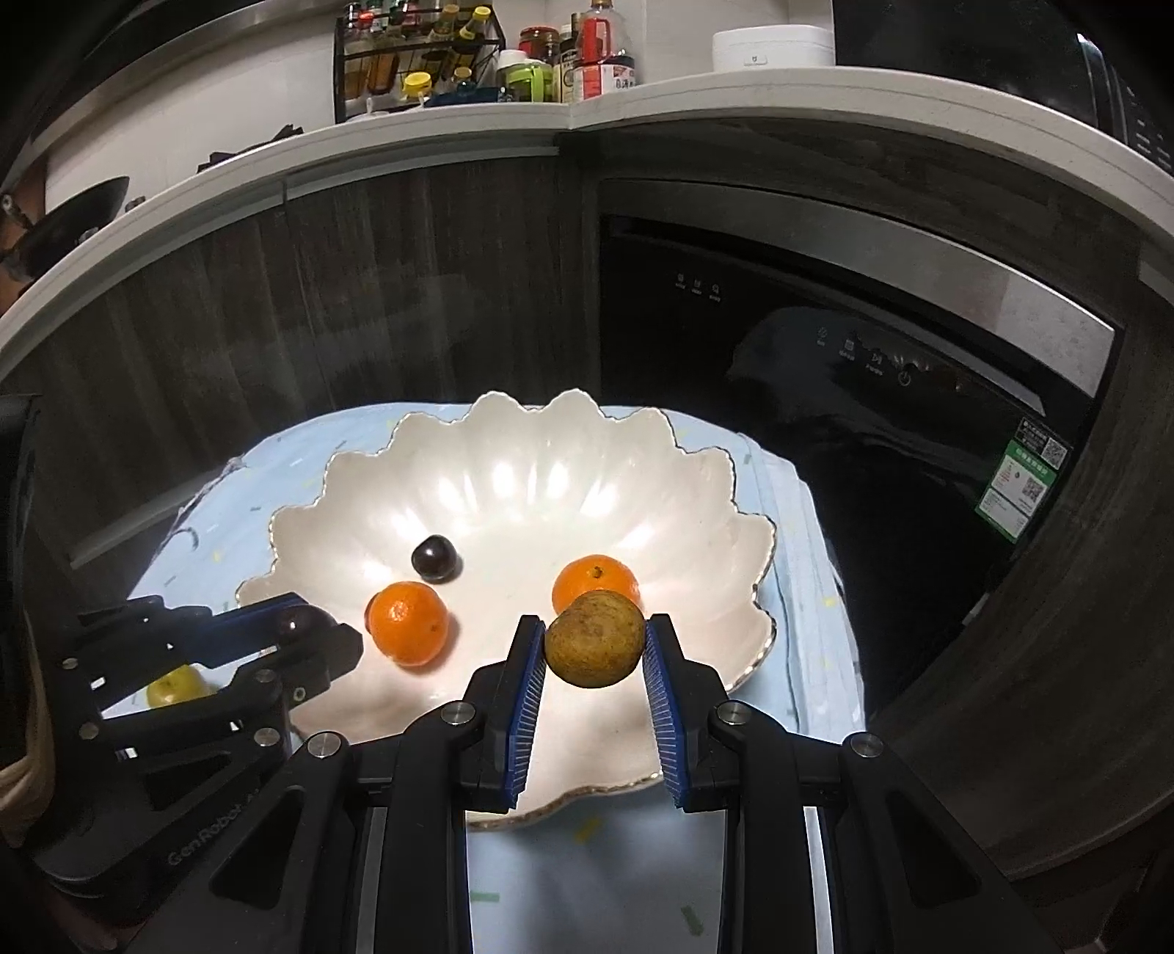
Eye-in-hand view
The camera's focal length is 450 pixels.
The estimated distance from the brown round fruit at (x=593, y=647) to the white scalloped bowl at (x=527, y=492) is 223 mm.
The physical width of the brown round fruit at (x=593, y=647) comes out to 26 mm.
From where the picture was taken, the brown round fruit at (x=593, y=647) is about 105 mm away.
